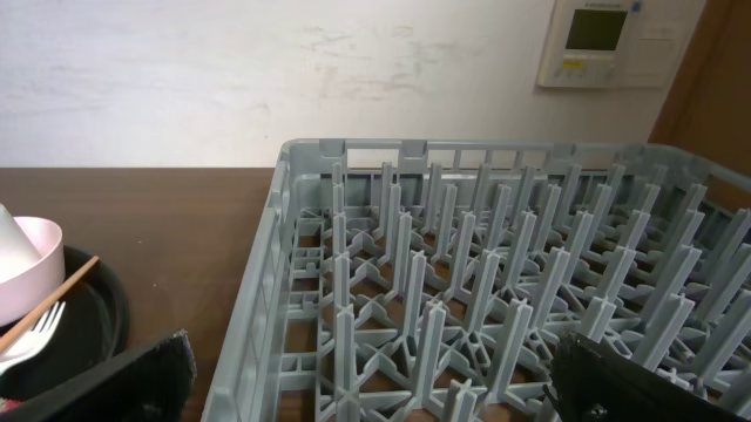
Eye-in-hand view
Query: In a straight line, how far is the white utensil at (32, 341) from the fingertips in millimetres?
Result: 329 mm
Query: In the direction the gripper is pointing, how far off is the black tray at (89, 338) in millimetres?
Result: 158 mm
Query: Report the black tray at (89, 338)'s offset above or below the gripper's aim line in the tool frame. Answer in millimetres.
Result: 148 mm down
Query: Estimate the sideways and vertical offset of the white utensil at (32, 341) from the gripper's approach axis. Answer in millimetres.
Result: 260 mm to the left, 140 mm down
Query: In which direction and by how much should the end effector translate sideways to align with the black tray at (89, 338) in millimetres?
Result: 227 mm to the left
